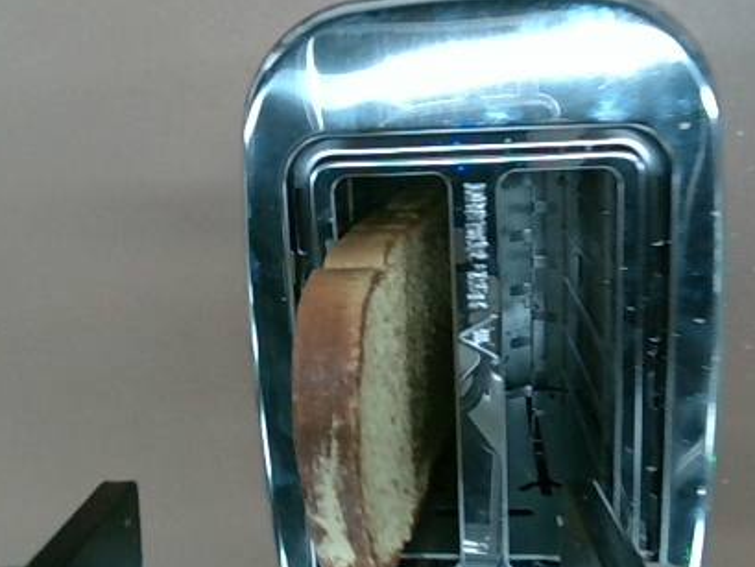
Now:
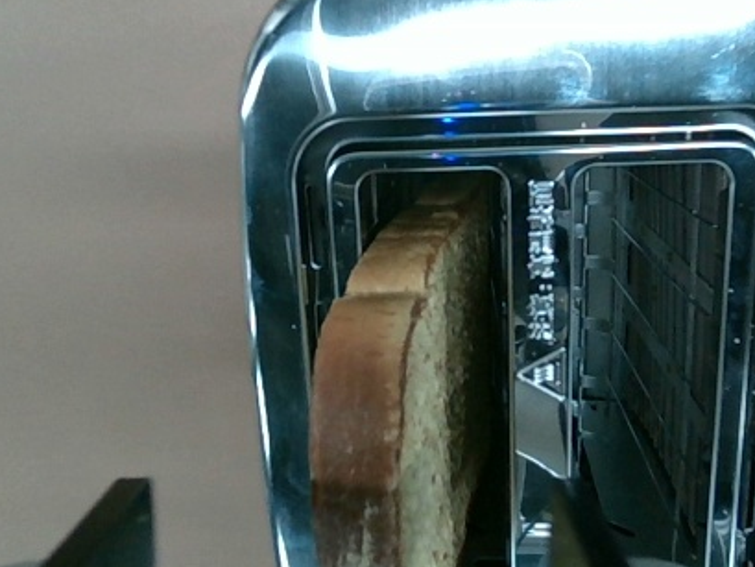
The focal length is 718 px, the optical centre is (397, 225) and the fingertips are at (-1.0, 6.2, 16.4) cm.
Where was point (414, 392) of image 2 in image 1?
[373, 341]
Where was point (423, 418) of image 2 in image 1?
[382, 365]
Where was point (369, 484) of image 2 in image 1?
[336, 403]
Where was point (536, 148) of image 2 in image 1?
[471, 158]
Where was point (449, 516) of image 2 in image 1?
[410, 460]
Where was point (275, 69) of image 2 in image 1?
[271, 98]
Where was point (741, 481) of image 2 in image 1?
[642, 425]
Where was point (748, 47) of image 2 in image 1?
[626, 80]
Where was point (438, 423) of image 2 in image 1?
[398, 378]
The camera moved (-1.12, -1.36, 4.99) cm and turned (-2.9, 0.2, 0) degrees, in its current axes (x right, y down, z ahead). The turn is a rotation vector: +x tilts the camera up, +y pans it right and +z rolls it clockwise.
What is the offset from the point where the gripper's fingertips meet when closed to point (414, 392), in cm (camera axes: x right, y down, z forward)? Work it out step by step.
In image 1: (373, 341)
Lens distortion: small
Corrected for the turn = (373, 341) rotated by (2.9, -0.2, 0) degrees = (371, 304)
Parallax in y = 304 - 392 = -88 px
Pixels from centre = 304 - 225 = 79 px
Depth = (focal length * move down - pixels from centre * move ahead) / parallax = (718 * (-1.36) - 79 * 4.99) / (-88) = (-976.48 - 394.21) / (-88) = -1370.69 / (-88) = 15.6 cm
Right of the camera = (x - centre x) * depth / focal length = (414 - 397) * 15.6 / 718 = 0.4 cm
Down from the camera = (y - centre y) * depth / focal length = (392 - 225) * 15.6 / 718 = 3.6 cm
Offset = (right, down, depth) - fingertips = (0.4, 3.6, 15.6) - (-1.0, 6.2, 16.4) = (1.4, -2.6, -0.8) cm
Between the fingers? no
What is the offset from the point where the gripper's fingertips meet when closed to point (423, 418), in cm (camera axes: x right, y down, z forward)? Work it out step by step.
In image 1: (382, 365)
Lens distortion: small
Corrected for the turn = (382, 365) rotated by (2.9, -0.2, 0) degrees = (380, 328)
Parallax in y = 328 - 418 = -90 px
Pixels from centre = 328 - 225 = 103 px
Depth = (focal length * move down - pixels from centre * move ahead) / parallax = (718 * (-1.36) - 103 * 4.99) / (-90) = (-976.48 - 513.97) / (-90) = -1490.45 / (-90) = 16.6 cm
Right of the camera = (x - centre x) * depth / focal length = (423 - 397) * 16.6 / 718 = 0.6 cm
Down from the camera = (y - centre y) * depth / focal length = (418 - 225) * 16.6 / 718 = 4.5 cm
Offset = (right, down, depth) - fingertips = (0.6, 4.5, 16.6) - (-1.0, 6.2, 16.4) = (1.6, -1.7, 0.2) cm
Between the fingers? maybe
